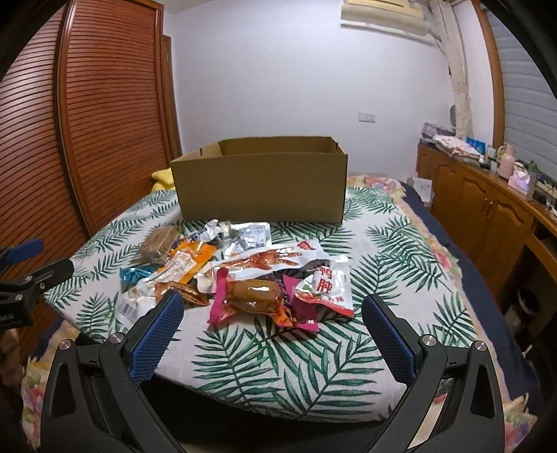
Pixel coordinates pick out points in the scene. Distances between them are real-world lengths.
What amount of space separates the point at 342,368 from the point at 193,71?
2.485 meters

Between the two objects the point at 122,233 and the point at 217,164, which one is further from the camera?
the point at 122,233

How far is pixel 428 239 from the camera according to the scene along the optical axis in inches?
28.30

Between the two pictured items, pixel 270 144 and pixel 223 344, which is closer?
pixel 223 344

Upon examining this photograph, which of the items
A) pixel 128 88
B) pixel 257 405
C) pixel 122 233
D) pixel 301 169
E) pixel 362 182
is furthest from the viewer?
pixel 362 182

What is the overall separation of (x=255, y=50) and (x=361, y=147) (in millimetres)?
1428

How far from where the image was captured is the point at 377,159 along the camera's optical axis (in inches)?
75.38

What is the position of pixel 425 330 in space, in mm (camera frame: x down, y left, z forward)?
(105, -160, 165)

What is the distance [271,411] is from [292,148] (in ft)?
1.747

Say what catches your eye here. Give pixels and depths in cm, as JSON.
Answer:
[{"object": "box", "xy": [261, 188], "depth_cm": 35.0}]

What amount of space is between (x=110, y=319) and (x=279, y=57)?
2.198 meters

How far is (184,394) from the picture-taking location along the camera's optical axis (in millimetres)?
147

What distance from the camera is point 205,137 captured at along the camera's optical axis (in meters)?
2.051

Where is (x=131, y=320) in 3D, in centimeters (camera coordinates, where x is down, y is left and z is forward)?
(10.2, 16.3, 19.2)

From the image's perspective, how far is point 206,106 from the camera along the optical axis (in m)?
1.863

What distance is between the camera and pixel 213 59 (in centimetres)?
157.3

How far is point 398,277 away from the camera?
9.41 inches

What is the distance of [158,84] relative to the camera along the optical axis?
931 millimetres
